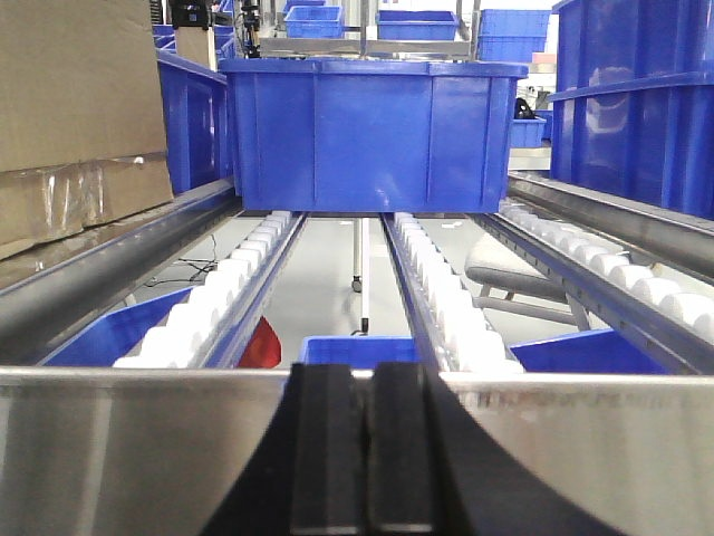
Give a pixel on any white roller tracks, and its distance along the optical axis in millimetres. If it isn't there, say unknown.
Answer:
<237, 288>, 383 mm
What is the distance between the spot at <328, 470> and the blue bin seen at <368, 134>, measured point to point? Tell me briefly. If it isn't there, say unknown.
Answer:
598 mm
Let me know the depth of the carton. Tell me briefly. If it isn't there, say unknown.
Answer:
427 mm.
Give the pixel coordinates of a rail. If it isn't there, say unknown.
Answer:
<195, 212>
